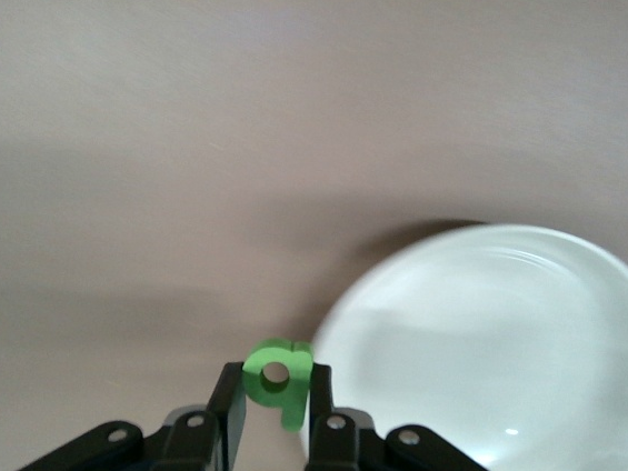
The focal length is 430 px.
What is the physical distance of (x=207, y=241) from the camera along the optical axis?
22.9 centimetres

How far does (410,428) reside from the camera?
11.2 cm

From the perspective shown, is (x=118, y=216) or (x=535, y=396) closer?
(x=118, y=216)

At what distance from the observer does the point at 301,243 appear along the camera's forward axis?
0.759 ft

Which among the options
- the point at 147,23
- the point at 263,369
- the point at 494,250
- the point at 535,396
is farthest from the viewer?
the point at 535,396

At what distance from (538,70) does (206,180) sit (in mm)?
179

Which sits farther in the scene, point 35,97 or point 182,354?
point 182,354

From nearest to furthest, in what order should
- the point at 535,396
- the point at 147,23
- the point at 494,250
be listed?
the point at 147,23, the point at 494,250, the point at 535,396

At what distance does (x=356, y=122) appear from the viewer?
0.719 feet

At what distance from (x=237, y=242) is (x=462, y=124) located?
13.3 cm

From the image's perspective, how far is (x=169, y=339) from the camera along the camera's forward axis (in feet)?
0.788

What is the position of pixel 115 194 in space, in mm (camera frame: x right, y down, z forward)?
(-104, -21, 221)

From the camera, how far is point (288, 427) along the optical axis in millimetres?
156

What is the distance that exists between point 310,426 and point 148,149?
159 millimetres

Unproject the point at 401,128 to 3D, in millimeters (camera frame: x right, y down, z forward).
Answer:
(45, -55, 221)

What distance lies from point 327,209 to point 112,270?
0.395 ft

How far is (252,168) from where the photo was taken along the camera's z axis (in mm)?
222

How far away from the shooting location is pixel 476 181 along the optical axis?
0.228m

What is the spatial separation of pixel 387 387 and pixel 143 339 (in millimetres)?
141

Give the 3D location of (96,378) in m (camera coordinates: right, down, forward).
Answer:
(-0.125, 0.082, 0.243)

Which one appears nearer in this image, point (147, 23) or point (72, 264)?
point (147, 23)

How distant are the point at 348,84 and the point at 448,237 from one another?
9.0cm

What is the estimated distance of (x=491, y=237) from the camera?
216 millimetres
